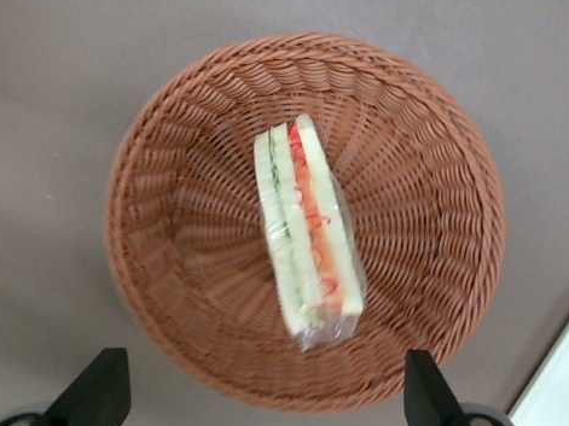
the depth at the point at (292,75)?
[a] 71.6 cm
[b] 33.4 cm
[b] 33.4 cm
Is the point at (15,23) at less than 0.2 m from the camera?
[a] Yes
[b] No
[b] No
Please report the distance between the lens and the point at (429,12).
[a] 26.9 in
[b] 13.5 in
[b] 13.5 in
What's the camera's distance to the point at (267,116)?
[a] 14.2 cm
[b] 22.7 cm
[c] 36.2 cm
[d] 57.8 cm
[c] 36.2 cm
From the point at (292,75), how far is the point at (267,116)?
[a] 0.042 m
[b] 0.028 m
[a] 0.042 m
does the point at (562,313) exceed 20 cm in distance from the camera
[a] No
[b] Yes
[b] Yes
